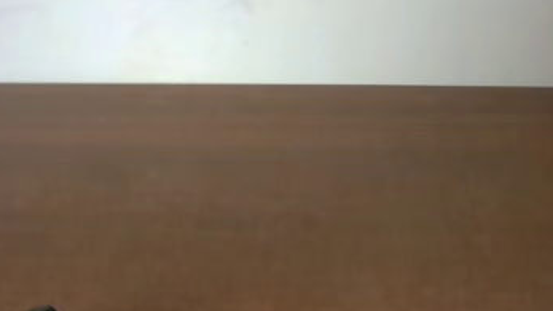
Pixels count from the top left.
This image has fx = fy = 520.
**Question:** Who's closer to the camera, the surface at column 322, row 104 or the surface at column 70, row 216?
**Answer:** The surface at column 70, row 216

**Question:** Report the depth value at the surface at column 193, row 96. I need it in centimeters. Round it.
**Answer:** About 60cm

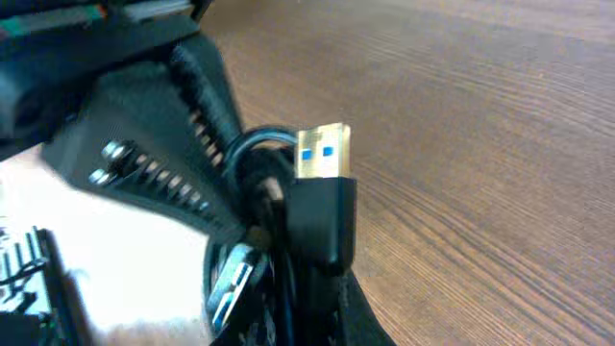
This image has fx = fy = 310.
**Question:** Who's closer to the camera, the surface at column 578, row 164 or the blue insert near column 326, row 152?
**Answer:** The blue insert near column 326, row 152

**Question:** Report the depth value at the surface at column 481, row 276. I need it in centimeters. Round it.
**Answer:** About 25cm

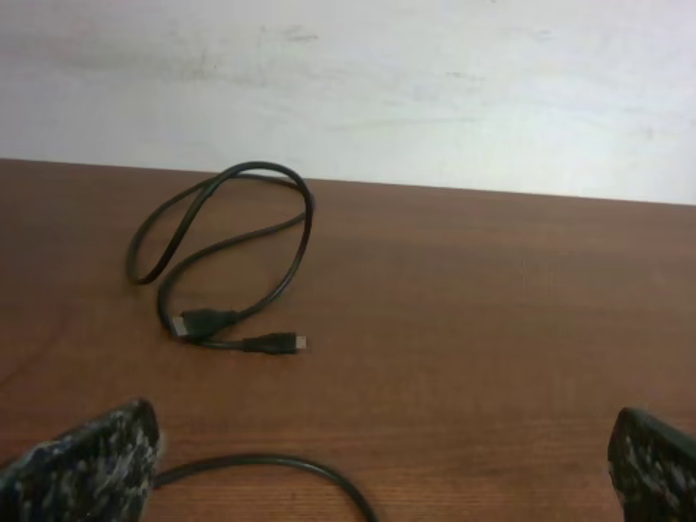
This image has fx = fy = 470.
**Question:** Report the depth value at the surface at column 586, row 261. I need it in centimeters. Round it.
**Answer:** About 48cm

